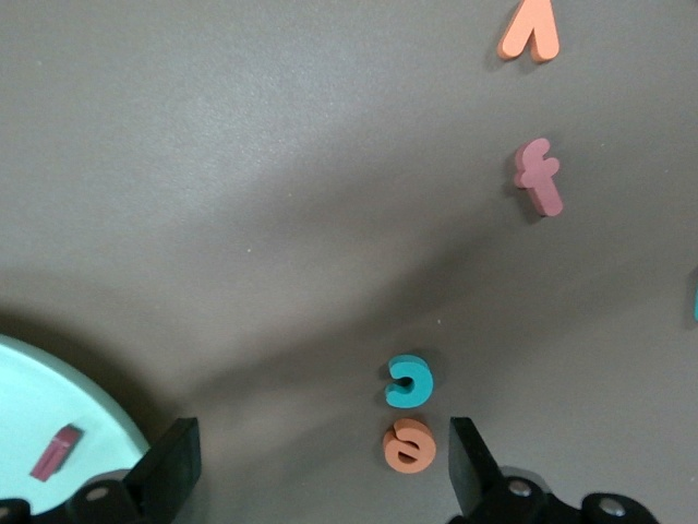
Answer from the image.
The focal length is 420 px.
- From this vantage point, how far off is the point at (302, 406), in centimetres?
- 20.5 cm
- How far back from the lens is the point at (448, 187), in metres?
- 0.182 m
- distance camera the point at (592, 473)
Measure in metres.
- 0.221 m
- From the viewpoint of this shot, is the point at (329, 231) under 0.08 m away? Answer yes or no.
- no
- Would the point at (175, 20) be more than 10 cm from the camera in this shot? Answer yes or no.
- yes
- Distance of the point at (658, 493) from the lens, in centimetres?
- 22.6 cm
